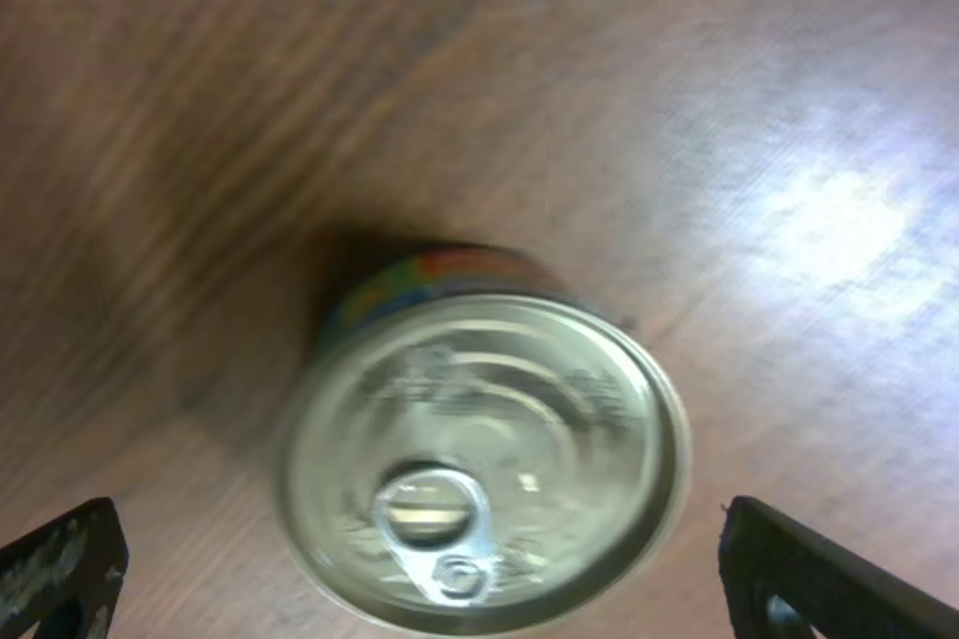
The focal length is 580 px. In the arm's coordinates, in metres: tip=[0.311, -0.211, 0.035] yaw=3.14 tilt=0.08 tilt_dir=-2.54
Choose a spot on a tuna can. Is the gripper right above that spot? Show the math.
Tuna can: pixel (485, 464)
Where the gripper would land: (421, 477)
Offset right in the image ≈ 0.012 m
Offset up in the image ≈ 0.002 m
Image right, in the arm's axes = (cos(yaw), sin(yaw)) = (cos(3.14), sin(3.14)) = (-1.000, 0.002)
Image up, in the arm's axes = (-sin(yaw), cos(yaw)) = (-0.002, -1.000)
Move = offset right × image right + offset up × image up = 0.012 × (-1.000, 0.002) + 0.002 × (-0.002, -1.000) = (-0.012, -0.002) m
Goal = tip + move = (0.311, -0.211) + (-0.012, -0.002) = (0.299, -0.213) m
Length of the move = √((-0.012)² + (-0.002)²) = 0.012 m
Lined up (within 0.02 m)? 0.012 < 0.02, so yes
